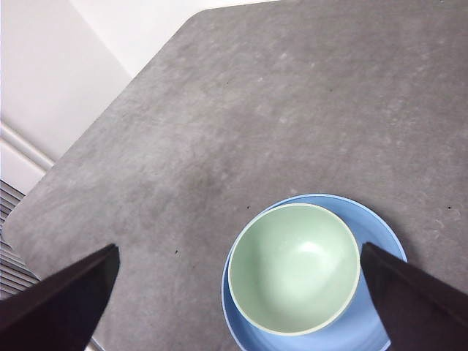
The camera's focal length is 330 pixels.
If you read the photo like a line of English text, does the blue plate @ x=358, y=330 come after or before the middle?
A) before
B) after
B) after
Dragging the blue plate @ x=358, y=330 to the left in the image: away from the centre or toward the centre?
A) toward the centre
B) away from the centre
A) toward the centre
